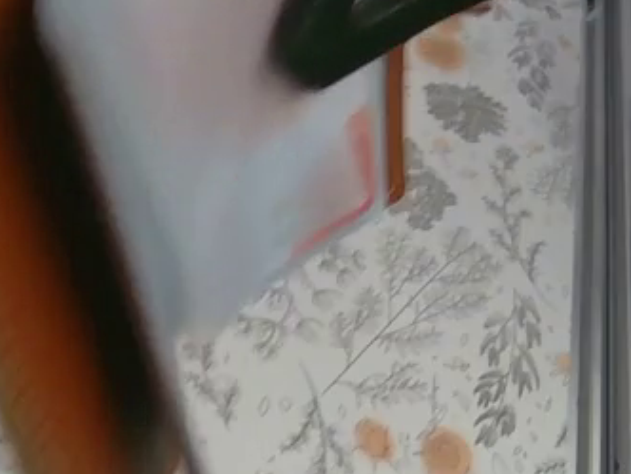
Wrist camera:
Input: Estimate the camera's range to point column 303, row 128. In m, please. Answer in a sentence.
Output: That's 0.171 metres.
Input: So how far away from us is point column 420, row 431 in this picture? In m, please. Tell me briefly.
Output: Roughly 0.441 metres from the viewpoint.
Input: Is the separation between point column 426, row 185 and the camera under 0.3 metres?
Output: No
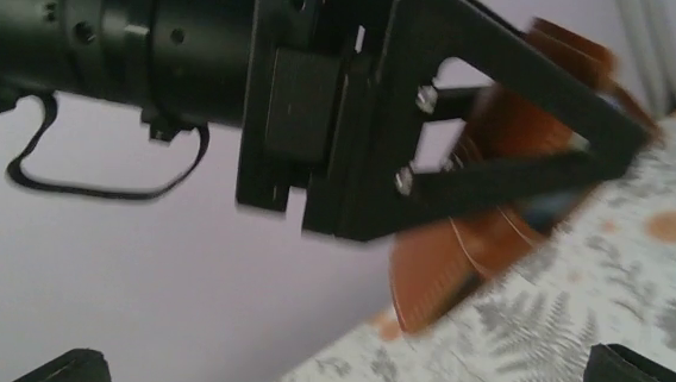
Input: Estimate the camera's range to point column 486, row 23. In m, please. Answer in a sentence.
Output: That's 0.114 metres.
Input: So how far away from us is point column 675, row 193 in this picture? In m, please. Tell me briefly.
Output: Roughly 0.483 metres from the viewpoint.
Input: Is the separation between point column 173, row 107 and the camera under 0.1 metres?
Output: No
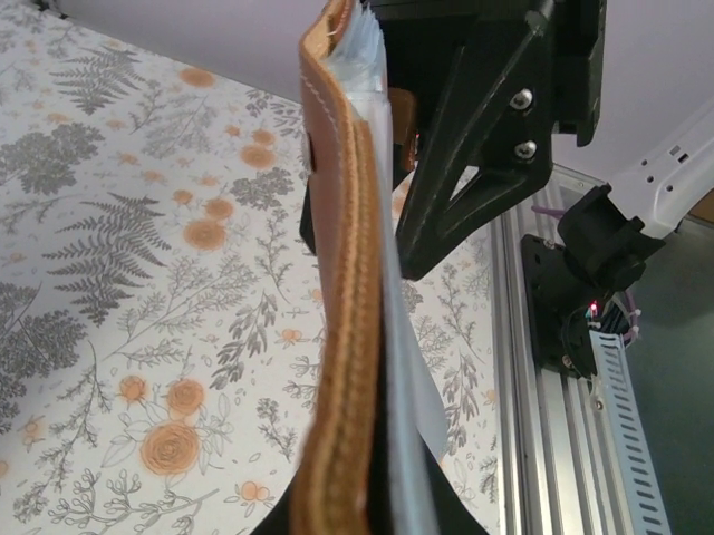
Input: Estimate the camera's range to point column 333, row 502. In m, please. Answer in a sentence.
Output: That's 0.061 metres.
Input: So how far away from us is point column 235, row 314 in this picture? In m, please. Tell me briefly.
Output: Roughly 0.439 metres from the viewpoint.
Input: Is the separation between point column 607, row 252 and the camera under 1 metre?
Output: Yes
